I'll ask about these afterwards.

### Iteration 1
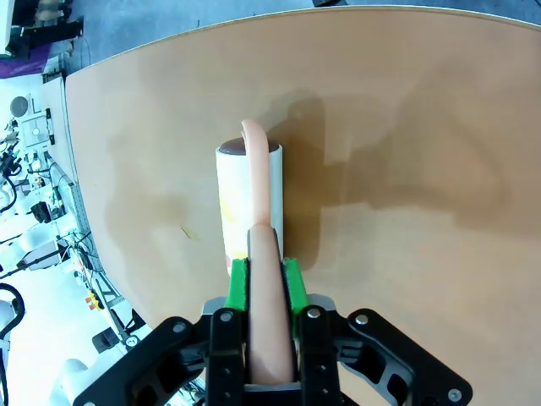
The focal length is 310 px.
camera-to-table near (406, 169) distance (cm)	16.0
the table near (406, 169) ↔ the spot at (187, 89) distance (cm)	21.7
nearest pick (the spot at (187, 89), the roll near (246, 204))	roll near (246, 204)

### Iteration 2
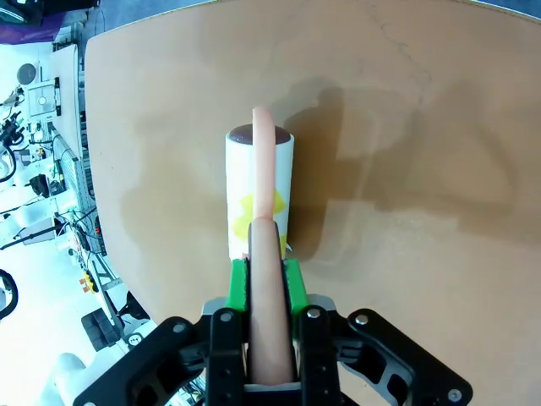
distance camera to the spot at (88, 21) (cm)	284.4

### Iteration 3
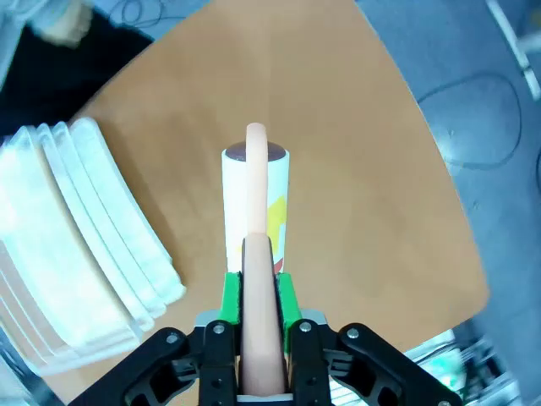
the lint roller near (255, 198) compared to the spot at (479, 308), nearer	lint roller near (255, 198)
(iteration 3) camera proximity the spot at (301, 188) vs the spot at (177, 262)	spot at (301, 188)
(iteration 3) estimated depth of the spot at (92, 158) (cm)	40.6
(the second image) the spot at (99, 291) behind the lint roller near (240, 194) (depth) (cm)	153.6
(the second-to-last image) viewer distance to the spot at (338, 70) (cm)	17.8
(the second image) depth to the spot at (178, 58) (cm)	29.4
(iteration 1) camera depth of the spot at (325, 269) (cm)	22.6
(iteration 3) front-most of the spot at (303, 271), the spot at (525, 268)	spot at (303, 271)
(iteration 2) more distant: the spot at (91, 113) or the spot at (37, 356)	spot at (37, 356)
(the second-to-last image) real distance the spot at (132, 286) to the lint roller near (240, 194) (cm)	57.8
